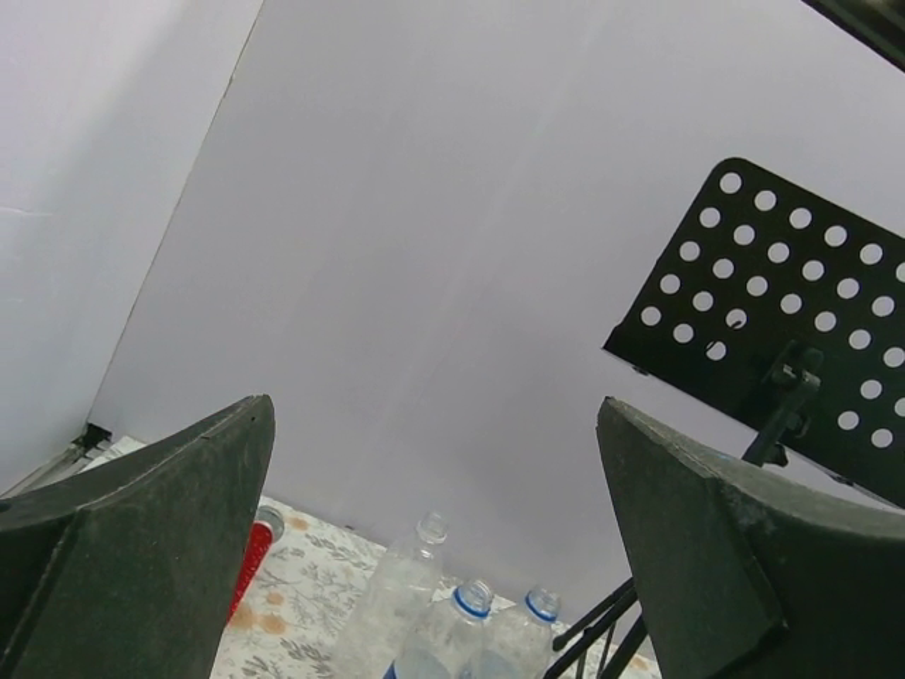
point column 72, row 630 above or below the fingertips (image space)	below
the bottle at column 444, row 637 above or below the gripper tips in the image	below
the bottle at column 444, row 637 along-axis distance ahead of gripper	1.5 cm
